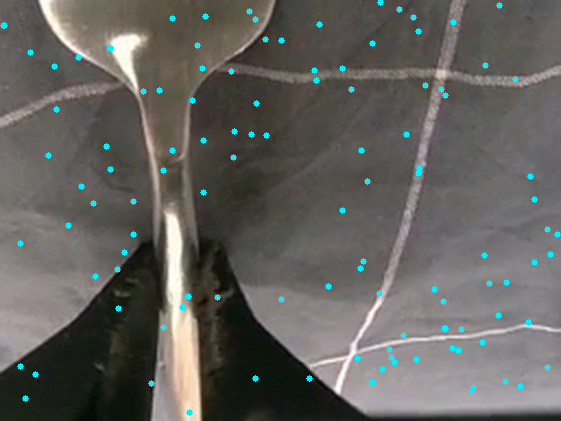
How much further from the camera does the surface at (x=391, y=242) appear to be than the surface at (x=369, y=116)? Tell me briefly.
Roughly 3.0 cm farther from the camera.
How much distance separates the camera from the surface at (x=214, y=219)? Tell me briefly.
13.0 cm or so.
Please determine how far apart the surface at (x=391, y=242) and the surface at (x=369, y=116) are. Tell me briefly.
Best guess: 3.5 cm.
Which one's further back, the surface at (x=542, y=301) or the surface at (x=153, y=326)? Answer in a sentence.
The surface at (x=542, y=301) is the farther one.
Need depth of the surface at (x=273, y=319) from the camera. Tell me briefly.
Maybe 16.3 cm.
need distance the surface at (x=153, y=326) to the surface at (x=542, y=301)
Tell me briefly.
Approximately 8.3 cm.
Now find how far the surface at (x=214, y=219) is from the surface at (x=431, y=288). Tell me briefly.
Best guess: 4.9 cm.
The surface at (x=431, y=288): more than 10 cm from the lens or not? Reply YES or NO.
YES
